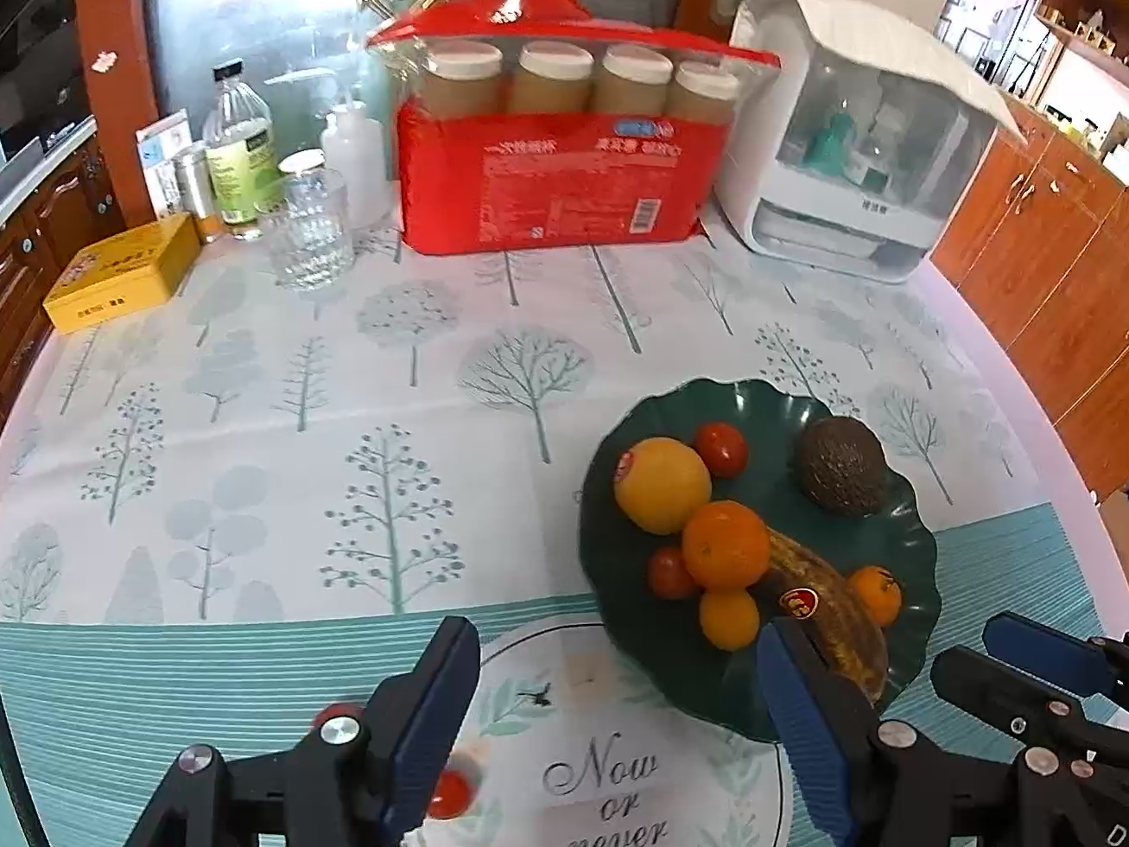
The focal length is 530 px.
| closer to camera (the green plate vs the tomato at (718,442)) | the green plate |
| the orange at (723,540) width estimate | 1.7 inches |
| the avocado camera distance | 12.2 inches |
